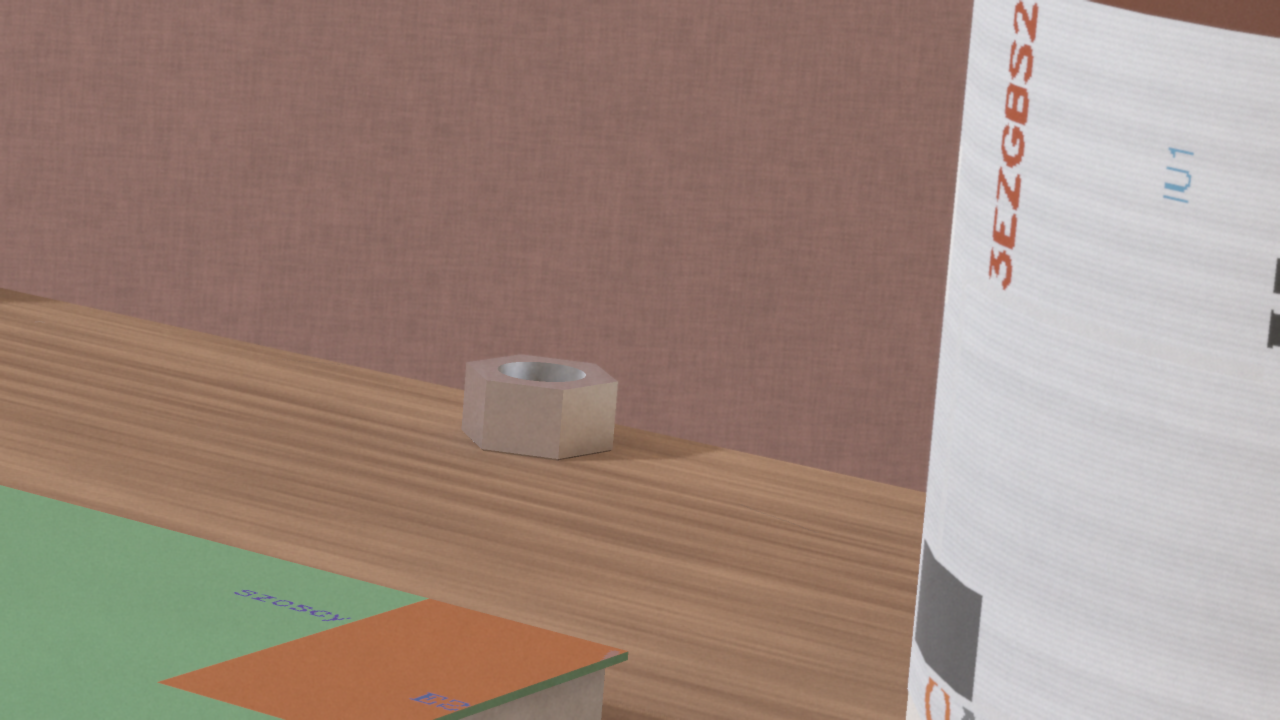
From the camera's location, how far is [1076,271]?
29.8cm

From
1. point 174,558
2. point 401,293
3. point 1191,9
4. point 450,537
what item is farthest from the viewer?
point 401,293

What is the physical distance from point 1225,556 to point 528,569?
0.226 meters

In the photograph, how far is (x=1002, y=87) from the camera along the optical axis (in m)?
0.307

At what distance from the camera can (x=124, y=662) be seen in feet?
1.368

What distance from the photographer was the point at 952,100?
9.161ft

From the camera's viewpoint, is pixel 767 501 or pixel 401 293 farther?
pixel 401 293

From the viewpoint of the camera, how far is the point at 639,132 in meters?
2.762

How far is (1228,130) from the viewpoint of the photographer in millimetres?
285

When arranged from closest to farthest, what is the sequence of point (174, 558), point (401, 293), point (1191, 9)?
point (1191, 9)
point (174, 558)
point (401, 293)

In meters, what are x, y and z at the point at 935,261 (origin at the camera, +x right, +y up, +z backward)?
(0.205, 0.068, -2.816)

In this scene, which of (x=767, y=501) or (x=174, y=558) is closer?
(x=174, y=558)

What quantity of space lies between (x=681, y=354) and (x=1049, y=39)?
8.210 feet

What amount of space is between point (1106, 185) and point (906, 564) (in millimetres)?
235

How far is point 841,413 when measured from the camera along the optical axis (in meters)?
2.830

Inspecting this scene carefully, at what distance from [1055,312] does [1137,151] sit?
15 millimetres

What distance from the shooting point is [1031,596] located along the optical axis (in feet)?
0.997

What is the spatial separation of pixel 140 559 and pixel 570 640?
53 millimetres

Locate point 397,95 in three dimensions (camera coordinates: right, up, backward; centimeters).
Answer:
(-16.3, 17.8, -273.0)

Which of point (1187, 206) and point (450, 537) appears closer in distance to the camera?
point (1187, 206)

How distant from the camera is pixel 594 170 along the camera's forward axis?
2.763m

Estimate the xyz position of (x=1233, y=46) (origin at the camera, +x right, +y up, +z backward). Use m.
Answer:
(0.042, 0.022, -0.284)

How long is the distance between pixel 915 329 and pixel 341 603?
2.391 metres
